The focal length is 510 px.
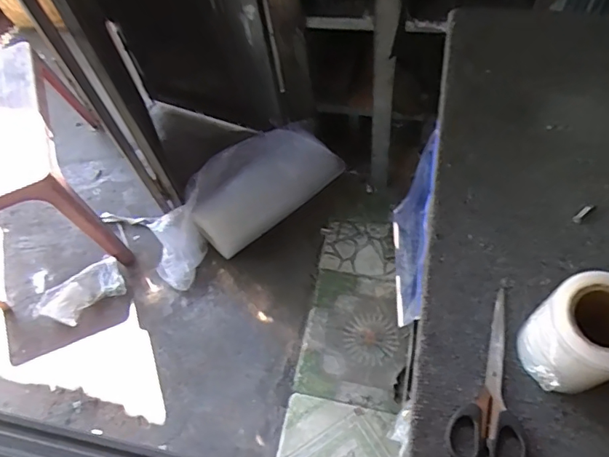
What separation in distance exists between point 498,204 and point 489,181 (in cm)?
3.0

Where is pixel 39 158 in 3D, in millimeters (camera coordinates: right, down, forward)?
(-744, -197, 1425)

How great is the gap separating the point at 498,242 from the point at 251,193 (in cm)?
123.4

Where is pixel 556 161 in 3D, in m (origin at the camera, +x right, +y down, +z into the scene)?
(0.288, -0.076, 0.597)

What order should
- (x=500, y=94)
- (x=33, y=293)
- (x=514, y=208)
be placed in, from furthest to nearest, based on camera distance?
(x=33, y=293) → (x=500, y=94) → (x=514, y=208)

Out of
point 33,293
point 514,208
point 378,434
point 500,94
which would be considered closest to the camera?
point 514,208

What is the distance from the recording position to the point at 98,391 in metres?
1.52

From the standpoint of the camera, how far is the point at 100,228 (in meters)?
1.57

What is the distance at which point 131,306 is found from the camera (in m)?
1.62

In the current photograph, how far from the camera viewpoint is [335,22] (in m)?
1.50

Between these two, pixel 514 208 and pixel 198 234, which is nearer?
pixel 514 208

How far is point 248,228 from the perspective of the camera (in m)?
1.73

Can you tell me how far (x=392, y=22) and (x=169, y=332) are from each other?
3.566ft

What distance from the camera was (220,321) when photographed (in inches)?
63.38

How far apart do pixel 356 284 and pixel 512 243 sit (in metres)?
1.12

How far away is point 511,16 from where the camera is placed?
709 mm

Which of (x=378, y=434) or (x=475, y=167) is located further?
(x=378, y=434)

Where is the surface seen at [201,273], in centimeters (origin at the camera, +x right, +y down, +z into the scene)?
(-34.0, 14.9, 167.3)

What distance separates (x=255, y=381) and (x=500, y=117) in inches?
44.06

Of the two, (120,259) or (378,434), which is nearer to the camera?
(378,434)

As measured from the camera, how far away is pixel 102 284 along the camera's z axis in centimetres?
162.6

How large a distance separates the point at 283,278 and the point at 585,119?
3.932 ft

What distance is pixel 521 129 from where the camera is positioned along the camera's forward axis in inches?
24.67
